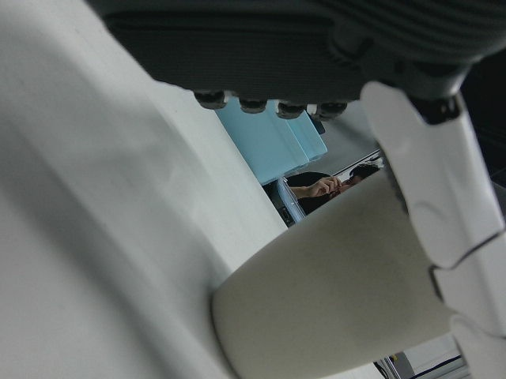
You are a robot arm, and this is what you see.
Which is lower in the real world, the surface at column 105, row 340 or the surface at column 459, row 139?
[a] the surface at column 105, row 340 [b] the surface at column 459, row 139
[a]
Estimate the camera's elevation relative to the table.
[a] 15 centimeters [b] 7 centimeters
[b]
